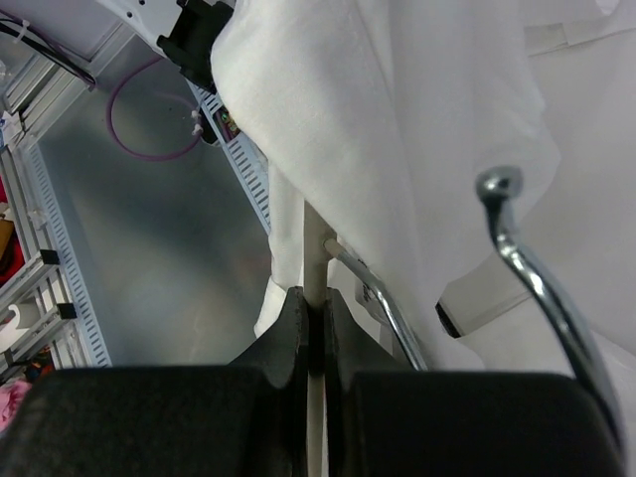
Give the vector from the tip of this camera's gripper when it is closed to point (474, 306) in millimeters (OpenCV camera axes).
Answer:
(160, 47, 253)

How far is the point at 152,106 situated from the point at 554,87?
563mm

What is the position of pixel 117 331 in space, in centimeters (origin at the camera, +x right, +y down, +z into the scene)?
(-31.7, 13.7, 59.9)

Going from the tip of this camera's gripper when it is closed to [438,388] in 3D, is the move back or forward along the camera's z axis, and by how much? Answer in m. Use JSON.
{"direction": "back", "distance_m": 0.116}

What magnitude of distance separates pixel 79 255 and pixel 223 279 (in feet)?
1.003

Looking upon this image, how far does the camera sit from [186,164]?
58.1 centimetres

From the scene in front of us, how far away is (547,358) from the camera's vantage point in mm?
370

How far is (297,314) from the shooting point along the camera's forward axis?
0.367ft

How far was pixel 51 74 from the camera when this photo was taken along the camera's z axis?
747mm

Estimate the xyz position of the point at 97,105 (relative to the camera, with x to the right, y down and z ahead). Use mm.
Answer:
(-395, -242, 679)

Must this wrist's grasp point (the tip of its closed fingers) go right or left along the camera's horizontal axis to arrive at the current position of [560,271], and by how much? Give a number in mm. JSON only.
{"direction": "right", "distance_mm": 234}

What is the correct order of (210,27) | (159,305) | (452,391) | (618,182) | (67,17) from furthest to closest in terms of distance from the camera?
(67,17) > (159,305) > (210,27) > (618,182) > (452,391)

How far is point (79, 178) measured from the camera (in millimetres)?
679

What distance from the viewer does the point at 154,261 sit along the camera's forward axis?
58.4 cm

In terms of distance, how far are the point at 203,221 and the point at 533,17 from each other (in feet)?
1.521

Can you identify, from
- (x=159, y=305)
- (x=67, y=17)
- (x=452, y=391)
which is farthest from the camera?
(x=67, y=17)

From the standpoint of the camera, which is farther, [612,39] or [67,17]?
[67,17]

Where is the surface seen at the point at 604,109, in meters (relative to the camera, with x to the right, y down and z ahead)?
(0.275, -0.129, 0.374)

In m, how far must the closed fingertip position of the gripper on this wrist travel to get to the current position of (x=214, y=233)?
0.424

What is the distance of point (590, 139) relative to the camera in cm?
37.6

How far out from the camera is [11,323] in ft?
2.232

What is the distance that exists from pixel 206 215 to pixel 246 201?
0.230 feet

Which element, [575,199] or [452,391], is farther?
[575,199]

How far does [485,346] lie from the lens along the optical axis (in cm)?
39.3

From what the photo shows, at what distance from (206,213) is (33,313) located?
40.6 cm

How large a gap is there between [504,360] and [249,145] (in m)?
0.406

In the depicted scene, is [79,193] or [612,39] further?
[79,193]
